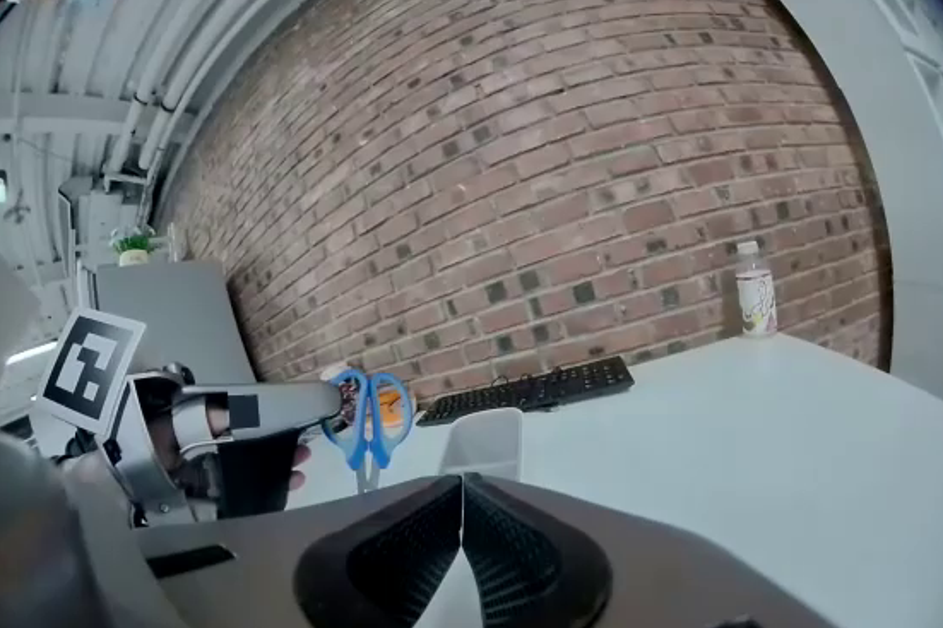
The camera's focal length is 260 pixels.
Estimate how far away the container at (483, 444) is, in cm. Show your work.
Real size ≈ 8.4 cm
Edges: (448, 437), (520, 444)
Size in pixels = √((520 − 448)² + (444 − 437)²) = 72 px
Distance = focal length × real size / size in pixels = 260 × 8.4 / 72 = 30.3 cm
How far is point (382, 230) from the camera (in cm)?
60.2
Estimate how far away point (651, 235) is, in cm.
42.7
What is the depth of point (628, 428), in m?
0.303
